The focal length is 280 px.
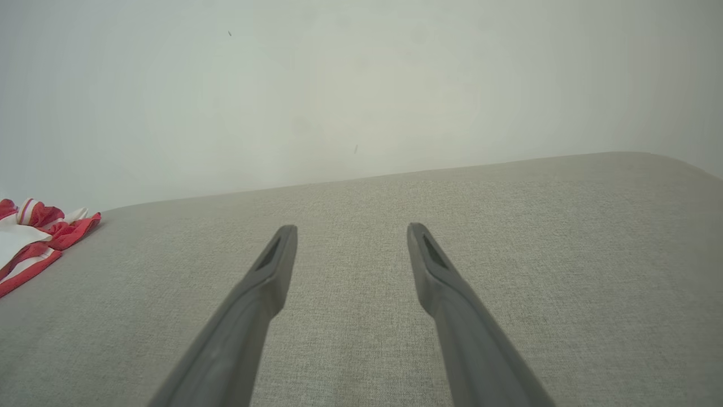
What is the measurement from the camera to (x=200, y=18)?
0.487 metres

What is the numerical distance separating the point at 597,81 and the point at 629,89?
60 millimetres

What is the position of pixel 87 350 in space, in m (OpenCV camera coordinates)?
(-0.244, 0.111, 0.233)

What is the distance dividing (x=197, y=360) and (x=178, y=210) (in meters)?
0.484

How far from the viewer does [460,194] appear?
337 millimetres

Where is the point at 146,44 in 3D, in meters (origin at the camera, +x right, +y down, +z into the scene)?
(-0.422, -0.355, 0.520)

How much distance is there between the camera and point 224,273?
0.281m

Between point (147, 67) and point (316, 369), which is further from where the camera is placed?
point (147, 67)

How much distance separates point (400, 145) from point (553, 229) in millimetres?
367

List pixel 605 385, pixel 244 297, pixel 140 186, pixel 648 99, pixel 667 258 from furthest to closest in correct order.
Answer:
pixel 140 186, pixel 648 99, pixel 667 258, pixel 605 385, pixel 244 297

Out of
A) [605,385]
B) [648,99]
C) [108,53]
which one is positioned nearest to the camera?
[605,385]

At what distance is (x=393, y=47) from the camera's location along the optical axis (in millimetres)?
476

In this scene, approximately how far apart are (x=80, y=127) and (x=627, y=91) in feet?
3.784

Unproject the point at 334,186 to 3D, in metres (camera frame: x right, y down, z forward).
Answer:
(-0.044, -0.062, 0.433)

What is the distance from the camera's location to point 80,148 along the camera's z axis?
0.666 meters

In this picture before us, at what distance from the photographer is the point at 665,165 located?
335 millimetres

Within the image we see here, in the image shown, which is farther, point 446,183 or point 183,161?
point 183,161

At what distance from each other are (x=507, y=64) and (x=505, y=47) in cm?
2.7

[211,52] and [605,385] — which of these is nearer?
[605,385]

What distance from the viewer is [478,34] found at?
1.470ft

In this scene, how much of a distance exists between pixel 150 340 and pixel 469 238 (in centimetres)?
29.8

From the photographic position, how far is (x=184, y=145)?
0.626 meters

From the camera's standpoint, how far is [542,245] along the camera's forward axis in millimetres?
242
